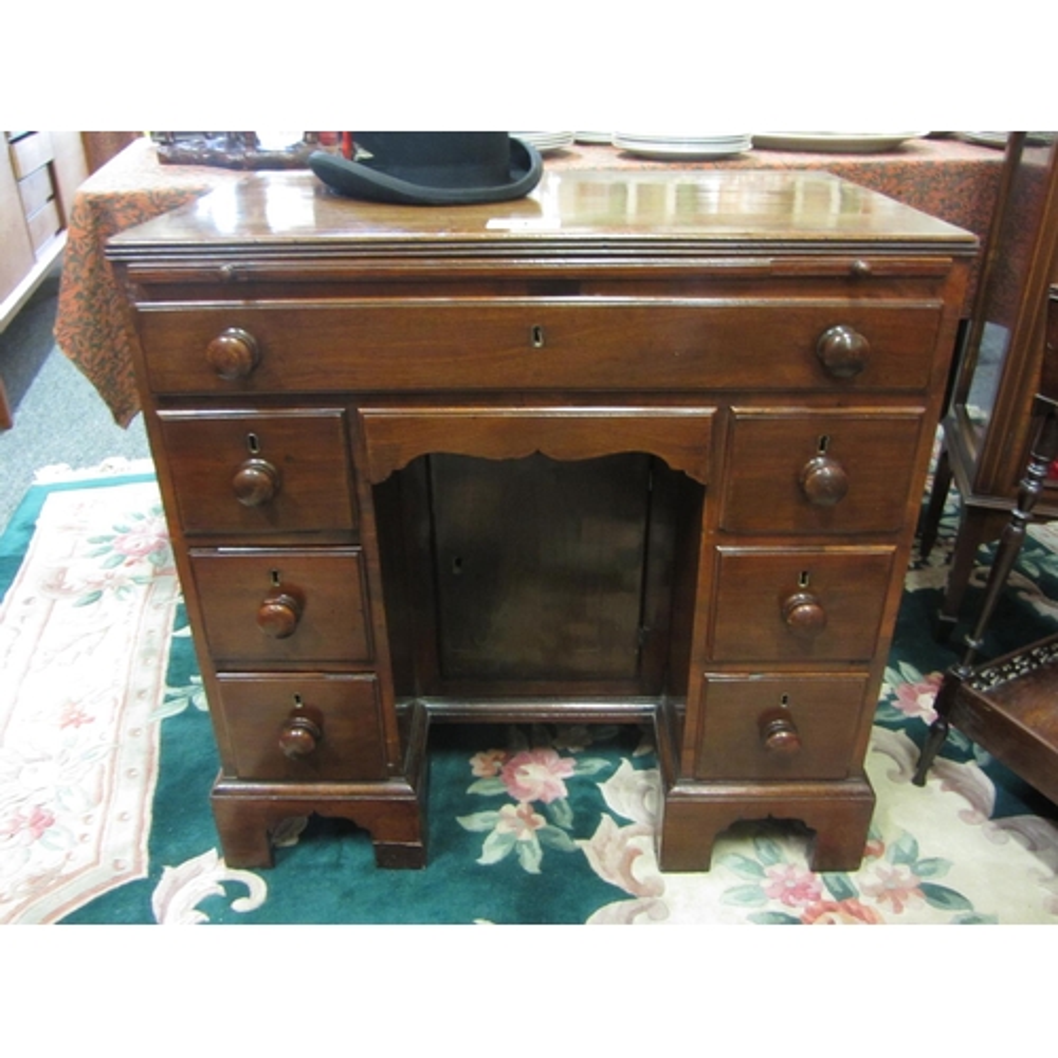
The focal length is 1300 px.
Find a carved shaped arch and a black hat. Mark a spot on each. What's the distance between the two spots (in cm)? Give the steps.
Carved shaped arch: pixel (538, 434), depth ~ 132.8 cm
Black hat: pixel (432, 168), depth ~ 141.7 cm
Gap in the image plane ~ 31.9 cm
Depth gap = 141.7 - 132.8 = 8.9 cm
Distance = sqrt(gap in the image plane**2 + depth gap**2) = sqrt(31.9**2 + 8.9**2) = 33.1 cm
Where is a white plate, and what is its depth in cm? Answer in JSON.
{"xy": [832, 142], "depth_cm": 173.4}
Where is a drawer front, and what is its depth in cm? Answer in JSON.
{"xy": [532, 345], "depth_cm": 129.0}
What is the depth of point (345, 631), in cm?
143.7
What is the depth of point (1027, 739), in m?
1.506
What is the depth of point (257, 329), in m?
1.284
